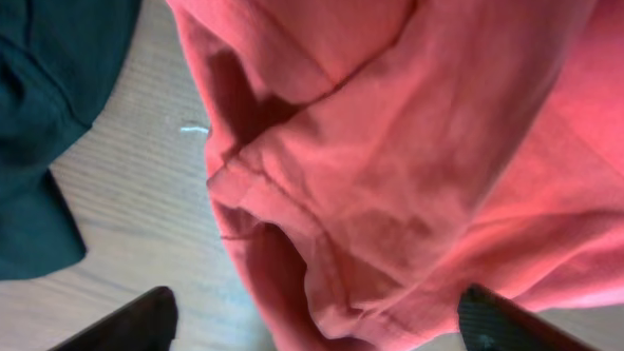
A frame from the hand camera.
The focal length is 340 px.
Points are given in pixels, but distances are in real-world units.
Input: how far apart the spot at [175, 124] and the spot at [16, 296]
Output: approx. 22.8 centimetres
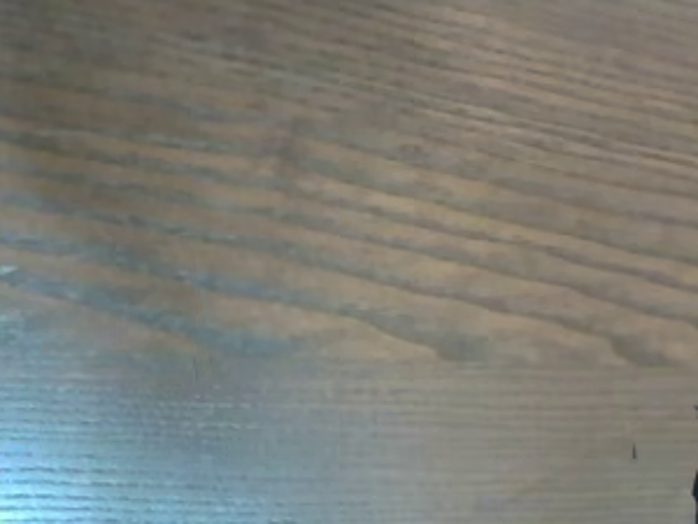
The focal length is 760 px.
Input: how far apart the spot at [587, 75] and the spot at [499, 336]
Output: approx. 11.6 centimetres
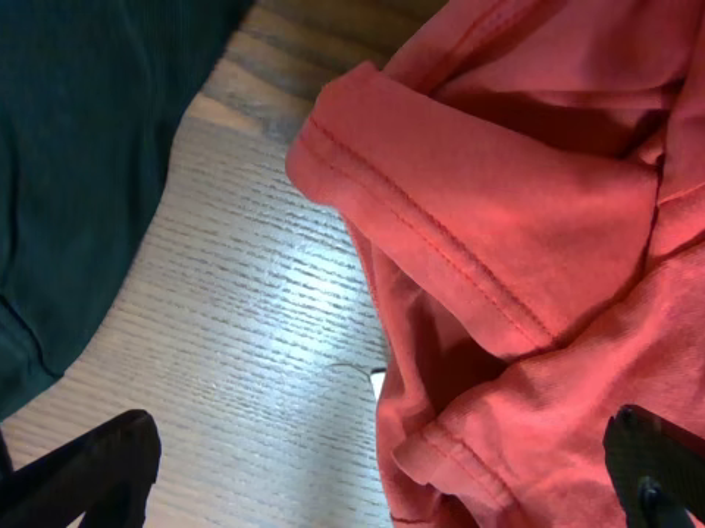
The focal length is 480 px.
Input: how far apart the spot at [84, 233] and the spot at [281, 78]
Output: approx. 8.7 centimetres
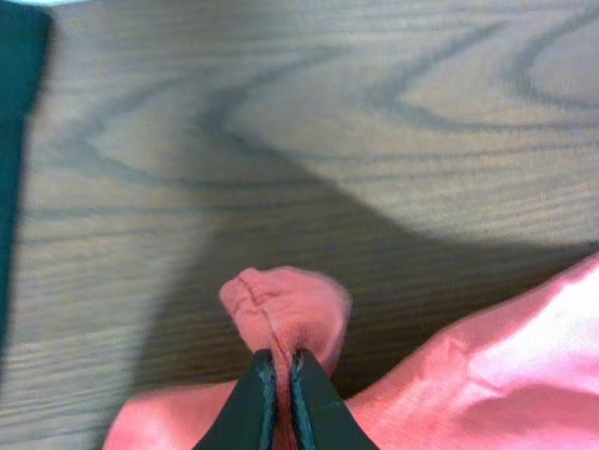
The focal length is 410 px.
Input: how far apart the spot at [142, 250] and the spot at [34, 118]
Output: approx. 10.9 centimetres
